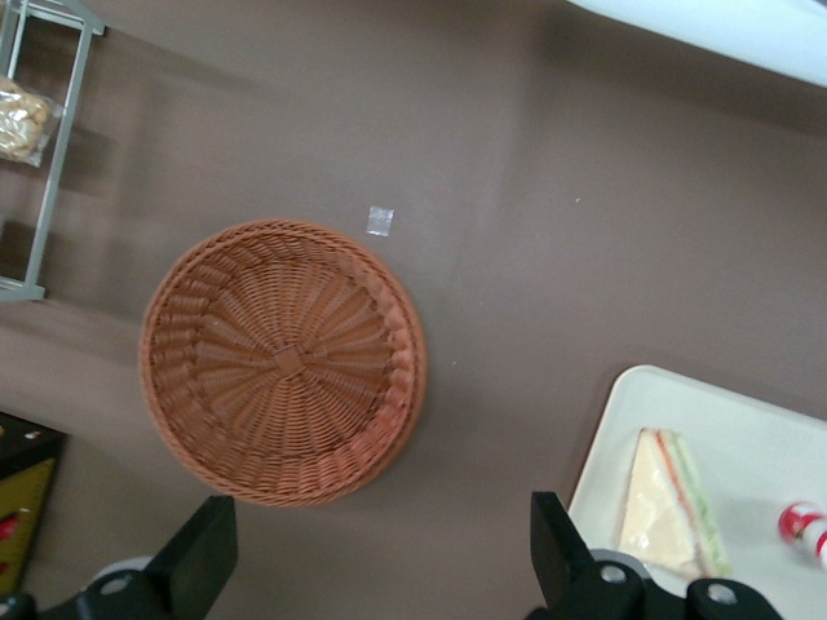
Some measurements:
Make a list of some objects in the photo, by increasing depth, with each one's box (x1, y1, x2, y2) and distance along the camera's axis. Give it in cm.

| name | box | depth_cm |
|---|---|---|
| round wicker basket | [140, 220, 426, 505] | 54.8 |
| white tray | [570, 366, 827, 620] | 55.4 |
| wrapped sandwich | [619, 429, 731, 580] | 56.0 |

